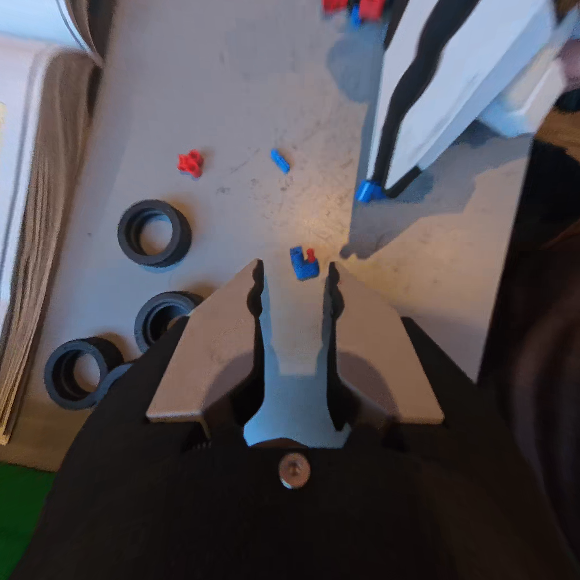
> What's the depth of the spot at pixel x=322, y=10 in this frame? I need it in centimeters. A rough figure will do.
around 18 cm
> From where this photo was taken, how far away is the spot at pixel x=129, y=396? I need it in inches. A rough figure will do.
around 3 in
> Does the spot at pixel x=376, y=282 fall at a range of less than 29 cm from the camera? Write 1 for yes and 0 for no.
1
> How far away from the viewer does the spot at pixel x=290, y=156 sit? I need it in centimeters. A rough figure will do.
around 18 cm
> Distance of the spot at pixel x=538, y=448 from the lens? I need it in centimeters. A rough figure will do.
around 15 cm
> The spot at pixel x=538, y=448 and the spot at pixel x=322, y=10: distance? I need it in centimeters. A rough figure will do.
around 31 cm
